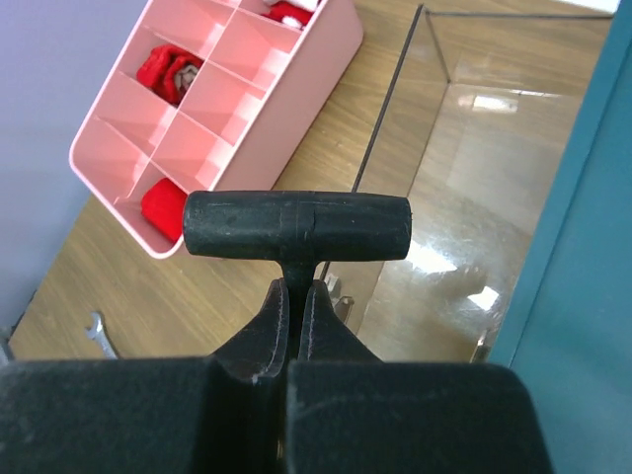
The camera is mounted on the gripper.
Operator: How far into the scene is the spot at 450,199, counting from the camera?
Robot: Close to 321 millimeters.
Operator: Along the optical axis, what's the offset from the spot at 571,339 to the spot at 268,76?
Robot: 294 millimeters behind.
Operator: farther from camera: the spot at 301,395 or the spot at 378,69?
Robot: The spot at 378,69 is deeper.
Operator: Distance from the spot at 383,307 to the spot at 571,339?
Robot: Approximately 200 millimeters.
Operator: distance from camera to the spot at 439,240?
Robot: Estimated at 319 millimeters.
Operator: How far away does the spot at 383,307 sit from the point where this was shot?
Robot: It's about 331 millimeters away.
